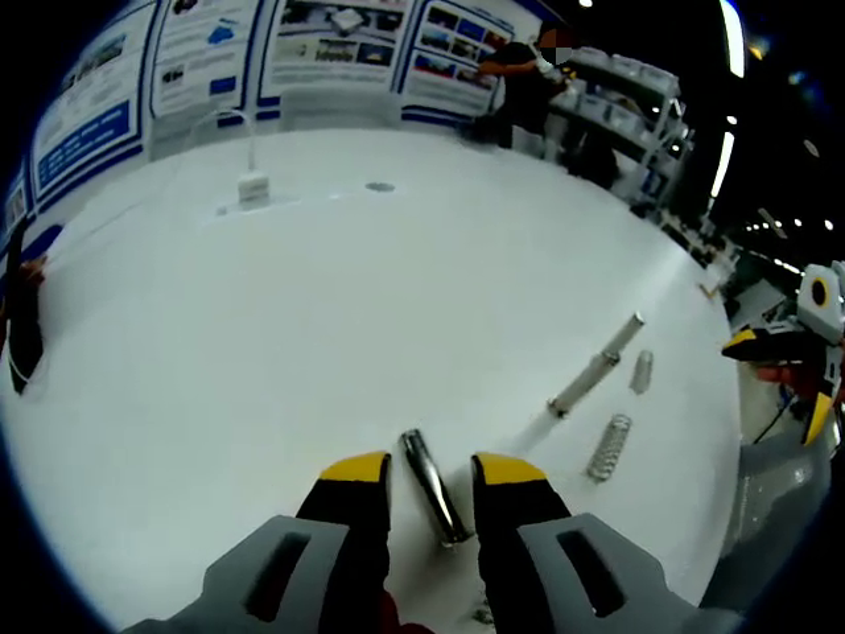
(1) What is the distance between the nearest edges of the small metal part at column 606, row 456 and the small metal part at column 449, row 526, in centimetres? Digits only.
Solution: 9
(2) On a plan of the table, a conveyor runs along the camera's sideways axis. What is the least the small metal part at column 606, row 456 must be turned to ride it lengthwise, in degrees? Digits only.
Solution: 46
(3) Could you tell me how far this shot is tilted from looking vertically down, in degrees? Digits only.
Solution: 46
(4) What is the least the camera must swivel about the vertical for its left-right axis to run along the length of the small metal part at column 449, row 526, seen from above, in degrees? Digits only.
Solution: 66
